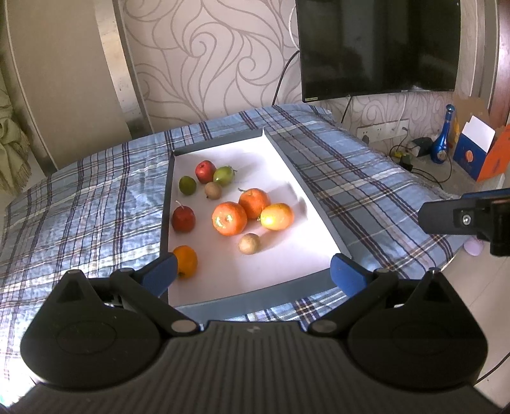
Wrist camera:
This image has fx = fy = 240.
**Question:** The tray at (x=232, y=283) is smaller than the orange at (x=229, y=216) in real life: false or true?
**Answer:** False

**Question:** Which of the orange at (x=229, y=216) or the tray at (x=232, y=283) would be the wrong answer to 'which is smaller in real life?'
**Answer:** The tray

